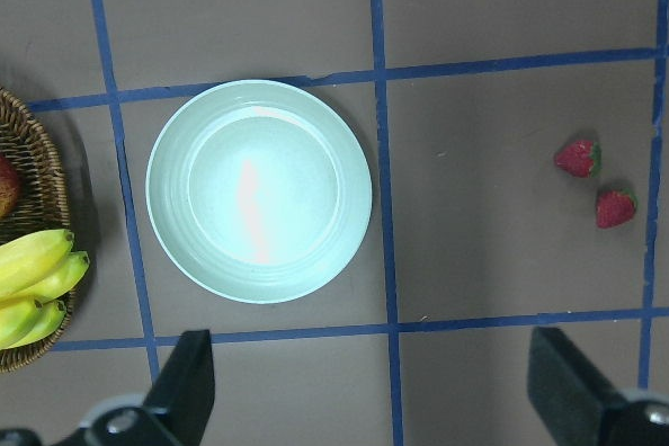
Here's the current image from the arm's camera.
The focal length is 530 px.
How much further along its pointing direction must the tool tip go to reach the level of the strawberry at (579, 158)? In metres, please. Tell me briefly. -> Still 0.299 m.
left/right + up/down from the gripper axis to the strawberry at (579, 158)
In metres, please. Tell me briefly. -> It needs 0.189 m right and 0.024 m up.
